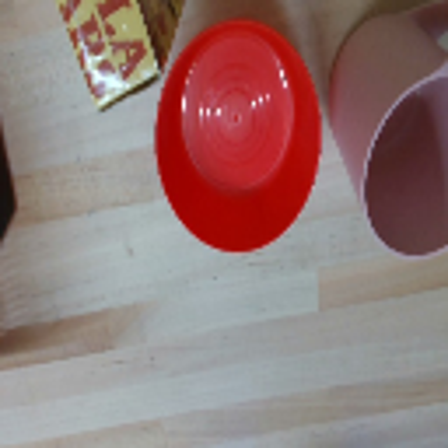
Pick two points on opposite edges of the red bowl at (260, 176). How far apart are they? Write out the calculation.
Real size ≈ 12.0 cm
Edge pixels: (155, 136), (320, 136)
Apparent size = 320 - 155 = 165 px
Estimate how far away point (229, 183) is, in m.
0.357
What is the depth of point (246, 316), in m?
0.404
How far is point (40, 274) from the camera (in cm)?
38.4
